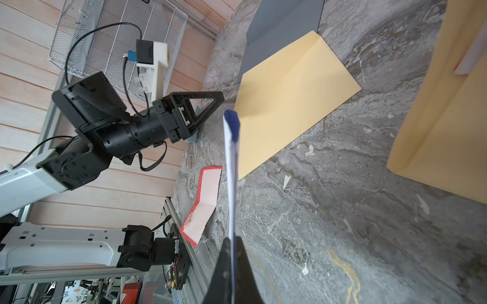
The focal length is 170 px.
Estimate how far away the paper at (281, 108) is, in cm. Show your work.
True size ≈ 13.2 cm
Edge pixels: (252, 68), (301, 134)
Size in pixels = √((301 − 252)² + (134 − 68)²) = 82 px
Distance from the camera = focal length × true size / size in pixels = 170 × 13.2 / 82 = 27.4 cm
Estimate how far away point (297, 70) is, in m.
0.266
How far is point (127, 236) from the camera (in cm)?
40.5
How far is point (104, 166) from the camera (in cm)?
27.0
